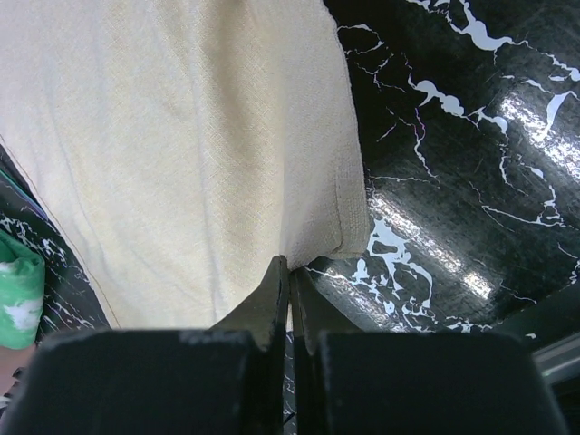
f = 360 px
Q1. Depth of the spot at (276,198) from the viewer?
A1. The spot at (276,198) sits about 264 mm away.

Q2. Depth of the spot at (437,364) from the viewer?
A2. The spot at (437,364) sits about 31 mm away.

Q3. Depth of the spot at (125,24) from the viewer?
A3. The spot at (125,24) sits about 259 mm away.

